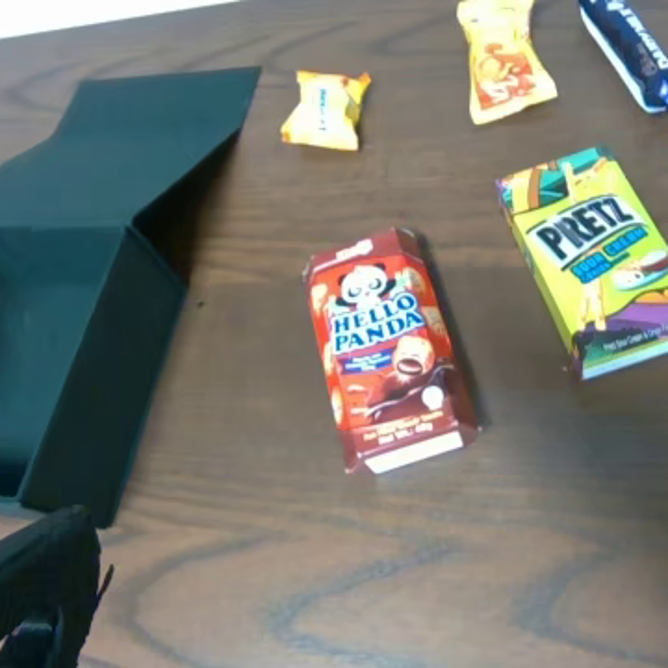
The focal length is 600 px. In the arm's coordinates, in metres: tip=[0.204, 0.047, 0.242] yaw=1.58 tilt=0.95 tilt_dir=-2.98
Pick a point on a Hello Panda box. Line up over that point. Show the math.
Hello Panda box: pixel (401, 409)
Where the gripper would land: (485, 631)
Offset right in the image ≈ -0.035 m
Offset up in the image ≈ 0.108 m
Image right, in the arm's axes = (cos(yaw), sin(yaw)) = (cos(1.58), sin(1.58)) = (-0.009, 1.000)
Image up, in the arm's axes = (-sin(yaw), cos(yaw)) = (-1.000, -0.009)
Move = offset right × image right + offset up × image up = -0.035 × (-0.009, 1.000) + 0.108 × (-1.000, -0.009) = (-0.108, -0.036) m
New position = tip + move = (0.204, 0.047) + (-0.108, -0.036) = (0.096, 0.011) m
Distance to move = √((-0.108)² + (-0.036)²) = 0.114 m
Lined up before moving (within 0.02 m)? 0.114 ≥ 0.02, so no
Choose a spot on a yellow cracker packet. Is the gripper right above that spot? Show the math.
Yellow cracker packet: pixel (320, 127)
Where the gripper would land: (485, 631)
Offset right in the image ≈ -0.103 m
Offset up in the image ≈ 0.359 m
Image right, in the arm's axes = (cos(yaw), sin(yaw)) = (cos(1.58), sin(1.58)) = (-0.009, 1.000)
Image up, in the arm's axes = (-sin(yaw), cos(yaw)) = (-1.000, -0.009)
Move = offset right × image right + offset up × image up = -0.103 × (-0.009, 1.000) + 0.359 × (-1.000, -0.009) = (-0.358, -0.106) m
New position = tip + move = (0.204, 0.047) + (-0.358, -0.106) = (-0.154, -0.059) m
Distance to move = √((-0.358)² + (-0.106)²) = 0.373 m
Lined up (within 0.02 m)? 0.373 ≥ 0.02, so no
